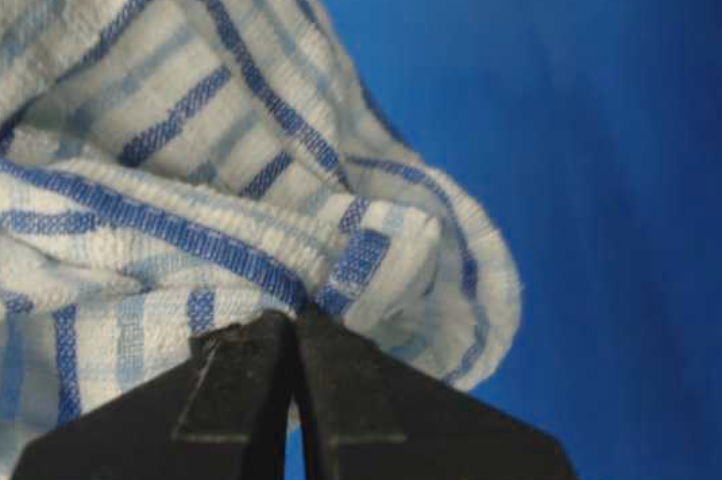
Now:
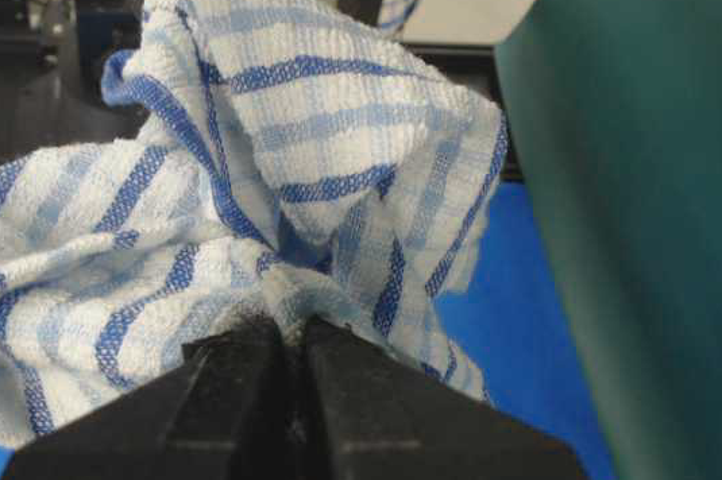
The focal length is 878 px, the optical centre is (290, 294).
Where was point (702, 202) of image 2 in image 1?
out of view
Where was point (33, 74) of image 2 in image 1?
out of view
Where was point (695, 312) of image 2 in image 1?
out of view
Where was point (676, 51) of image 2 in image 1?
out of view
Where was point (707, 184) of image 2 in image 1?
out of view
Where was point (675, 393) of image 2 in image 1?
out of view
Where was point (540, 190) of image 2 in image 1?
out of view
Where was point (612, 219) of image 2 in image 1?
out of view
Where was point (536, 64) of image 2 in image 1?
out of view
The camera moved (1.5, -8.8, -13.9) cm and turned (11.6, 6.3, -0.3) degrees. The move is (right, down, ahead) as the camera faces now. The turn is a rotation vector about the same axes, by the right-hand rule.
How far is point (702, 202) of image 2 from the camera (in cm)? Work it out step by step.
Match in image 1: out of view, so can't triangulate
Depth by eye ≈ 54.0 cm
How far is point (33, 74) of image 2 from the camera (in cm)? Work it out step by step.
Match in image 1: out of view, so can't triangulate
Depth by eye ≈ 76.6 cm
